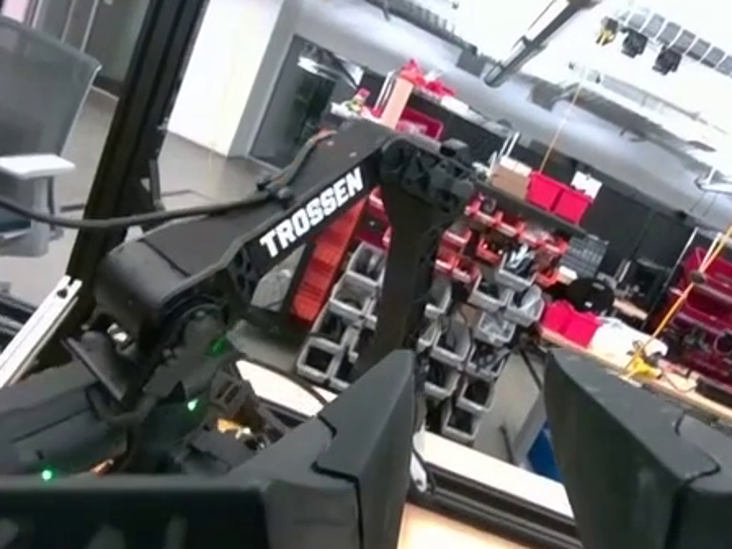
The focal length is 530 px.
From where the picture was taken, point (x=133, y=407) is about 0.32 m away.
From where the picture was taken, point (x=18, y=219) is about 1.86 m away.
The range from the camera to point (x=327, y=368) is 2.38 m.
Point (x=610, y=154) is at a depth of 4.69 m.
